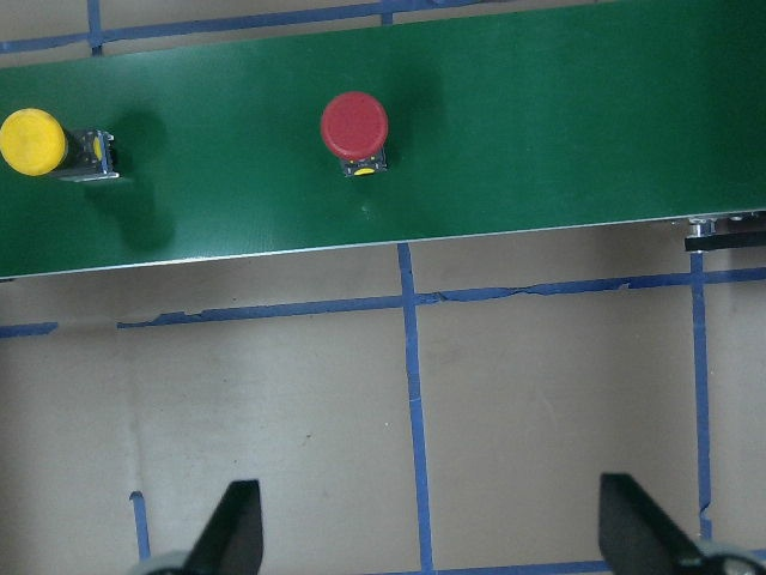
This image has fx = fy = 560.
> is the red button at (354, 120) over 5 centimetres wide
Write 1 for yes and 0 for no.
0
